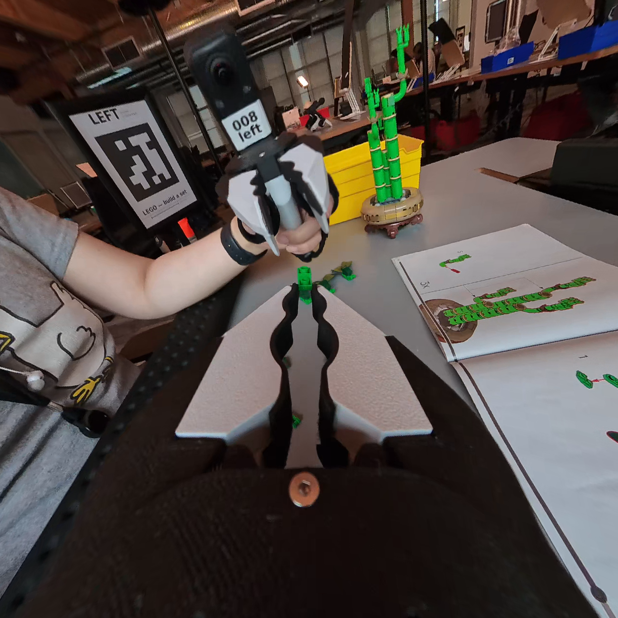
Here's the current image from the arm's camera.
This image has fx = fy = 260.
How far away from the viewer does pixel column 206, row 439 sit?
about 0.063 m

Would pixel column 215, row 226 be farther from the viewpoint than pixel column 301, row 380? Write 1 for yes and 0 for no.
1

Can you tell how far pixel column 519, row 139 is from the camera?
about 0.632 m

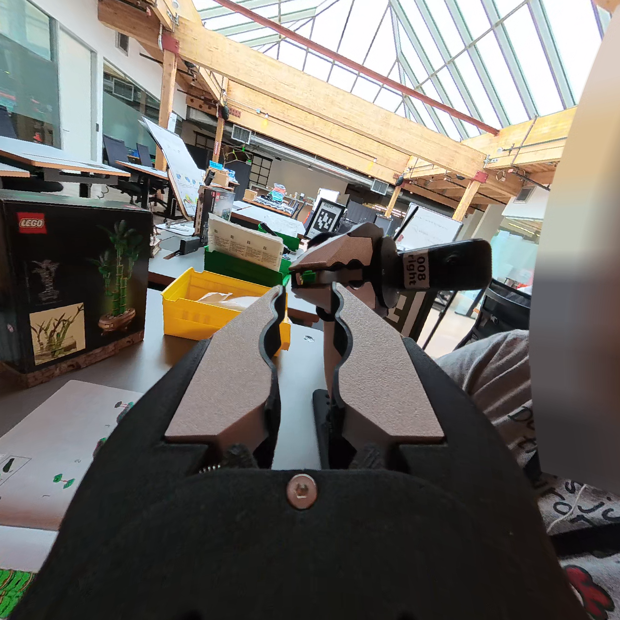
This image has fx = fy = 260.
How far away from the viewer does pixel column 337, row 273 sit?
about 0.218 m

Would pixel column 131, row 401 be farther from the viewpoint than pixel column 358, row 270? Write 1 for yes and 0 for no.
1

Can you tell how far pixel column 474, row 315 is from the camera?
about 4.651 m

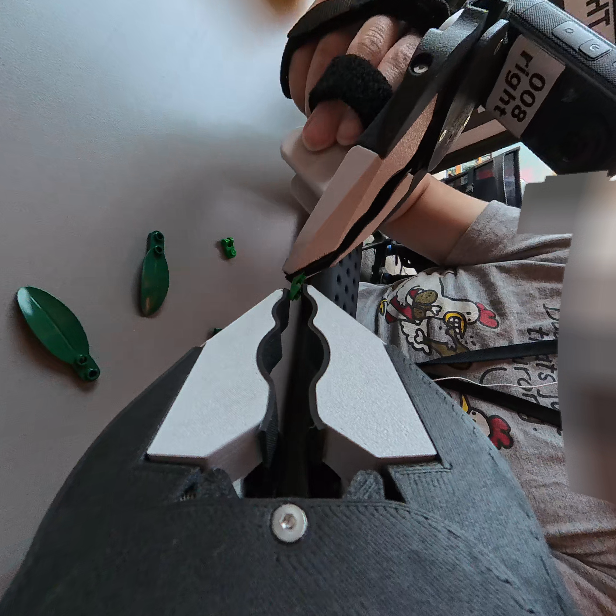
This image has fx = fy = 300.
How far away from the viewer does pixel column 189, row 223 sit?
about 0.188 m

Would pixel column 302, row 124 be farther from the viewpoint than pixel column 503, row 228? Write 1 for yes and 0 for no.
0

Can you tell how far pixel column 482, row 192 is from the camera?
about 1.660 m

